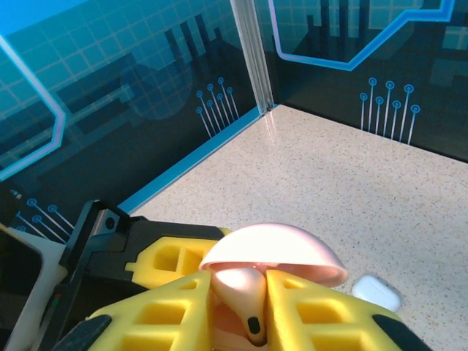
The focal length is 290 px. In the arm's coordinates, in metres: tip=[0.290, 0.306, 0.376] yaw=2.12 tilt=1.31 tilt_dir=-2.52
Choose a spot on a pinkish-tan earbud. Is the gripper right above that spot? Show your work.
Pinkish-tan earbud: pixel (240, 289)
Going straight down, the gripper lands at: (239, 284)
Gap right in the picture ≈ 0.002 m
Gap up in the picture ≈ -0.006 m
Picture right, in the arm's axes = (cos(yaw), sin(yaw)) = (cos(2.12), sin(2.12)) = (-0.522, 0.853)
Picture up, in the arm's axes = (-sin(yaw), cos(yaw)) = (-0.853, -0.522)
Move = gap right × picture right + gap up × picture up = 0.002 × (-0.522, 0.853) + (-0.006) × (-0.853, -0.522) = (0.004, 0.005) m
Target = tip + move = (0.290, 0.306) + (0.004, 0.005) = (0.294, 0.311) m
Length of the move = √(0.004² + 0.005²) = 0.006 m
Lined up (within 0.02 m)? 0.006 < 0.02, so yes
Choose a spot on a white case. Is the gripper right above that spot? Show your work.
White case: pixel (376, 291)
Going straight down, the gripper lands at: (239, 284)
Gap right in the picture ≈ 0.114 m
Gap up in the picture ≈ 0.147 m (measured in the arm's xy plane; from this camera angle, the point appears below the landing spot)
Picture right, in the arm's axes = (cos(yaw), sin(yaw)) = (cos(2.12), sin(2.12)) = (-0.522, 0.853)
Picture up, in the arm's axes = (-sin(yaw), cos(yaw)) = (-0.853, -0.522)
Move = gap right × picture right + gap up × picture up = 0.114 × (-0.522, 0.853) + 0.147 × (-0.853, -0.522) = (-0.185, 0.021) m
Target = tip + move = (0.290, 0.306) + (-0.185, 0.021) = (0.105, 0.327) m
Length of the move = √((-0.185)² + 0.021²) = 0.186 m
Lined up (within 0.02 m)? 0.186 ≥ 0.02, so no
